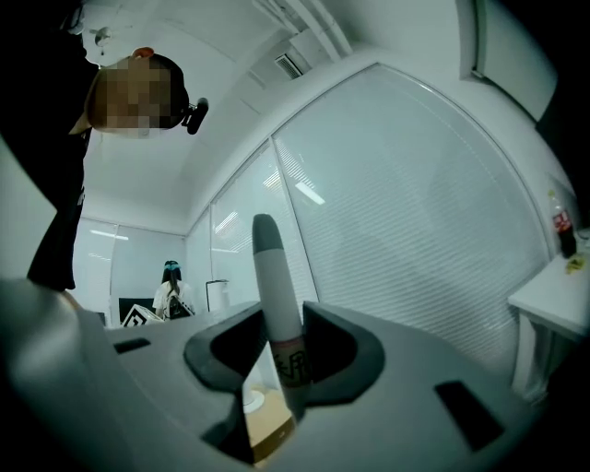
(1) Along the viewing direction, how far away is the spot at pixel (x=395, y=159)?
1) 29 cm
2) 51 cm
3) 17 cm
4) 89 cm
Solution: 2) 51 cm
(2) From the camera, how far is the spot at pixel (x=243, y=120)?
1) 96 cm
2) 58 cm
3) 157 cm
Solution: 3) 157 cm
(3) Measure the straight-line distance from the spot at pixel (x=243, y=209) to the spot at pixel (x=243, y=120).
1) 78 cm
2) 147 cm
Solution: 2) 147 cm
